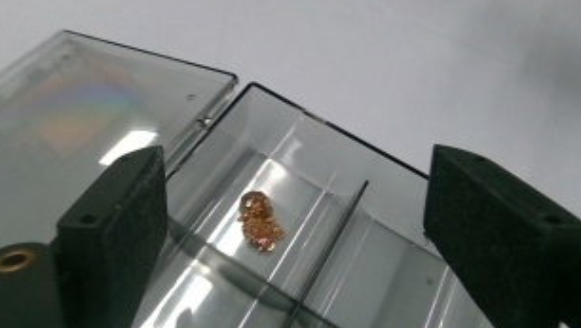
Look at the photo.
1. So how far away from us is the surface at (399, 169) in this picture?
A: 16.0cm B: 10.1cm
A
2. Depth order question: does the surface at (262, 55) come after the surface at (114, 146) going away from the camera?
A: Yes B: No
A
3. So which is further, the surface at (147, 109) or the surface at (441, 8)?
A: the surface at (147, 109) B: the surface at (441, 8)
B
4. How much distance separates the camera from the surface at (6, 74)?
A: 30.9cm B: 19.8cm
B
5. Could you check if the surface at (99, 171) is closer to the camera than 9cm?
A: Yes B: No
B
6. Estimate how far the surface at (147, 109) lies from the surface at (99, 171) in the physical scene.
A: 19.4cm B: 9.0cm C: 4.2cm D: 41.7cm
C
